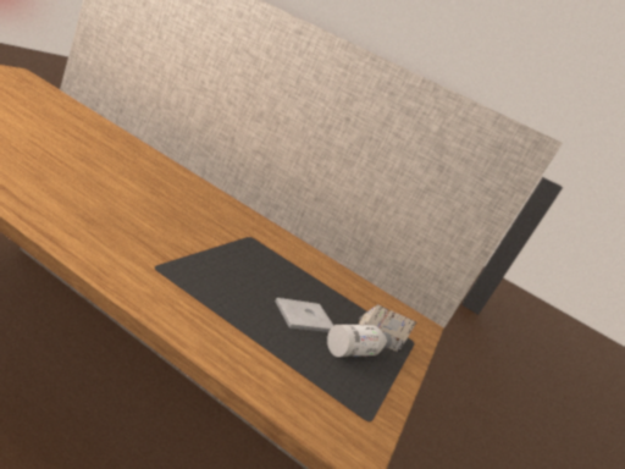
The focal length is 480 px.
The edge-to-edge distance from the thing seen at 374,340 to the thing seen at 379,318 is 0.016 meters.
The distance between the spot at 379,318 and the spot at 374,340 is 0.085 meters.
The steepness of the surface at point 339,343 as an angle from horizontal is 90°.
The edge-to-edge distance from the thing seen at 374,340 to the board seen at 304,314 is 0.031 meters.
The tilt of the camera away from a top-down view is 71°.
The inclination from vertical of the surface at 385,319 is 0°.
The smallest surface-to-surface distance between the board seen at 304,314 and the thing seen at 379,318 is 0.067 meters.
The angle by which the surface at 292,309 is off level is 1°.
